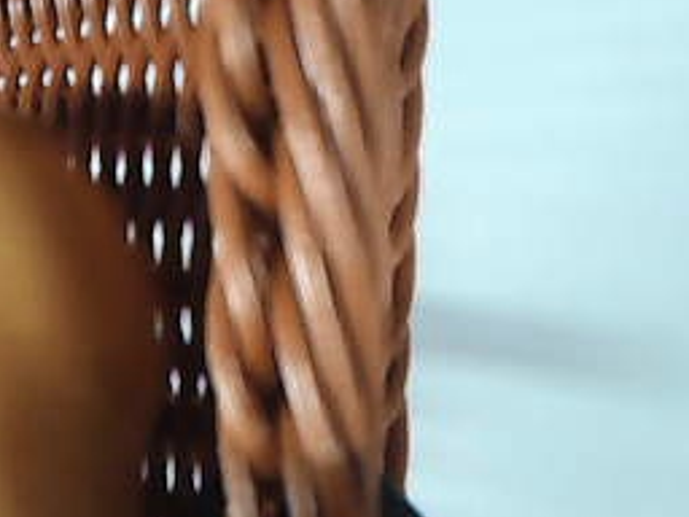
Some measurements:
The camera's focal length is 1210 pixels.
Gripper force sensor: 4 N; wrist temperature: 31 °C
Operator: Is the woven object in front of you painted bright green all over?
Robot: No, it's brown.
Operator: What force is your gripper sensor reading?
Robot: 4 N
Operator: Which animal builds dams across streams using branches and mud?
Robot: The beaver
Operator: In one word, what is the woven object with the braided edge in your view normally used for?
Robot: Storage
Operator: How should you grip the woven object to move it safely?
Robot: Grip its thick braided edge firmly but gently, so the weave isn't crushed.
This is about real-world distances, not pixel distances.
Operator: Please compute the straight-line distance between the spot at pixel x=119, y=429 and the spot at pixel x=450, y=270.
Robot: 6.2 inches
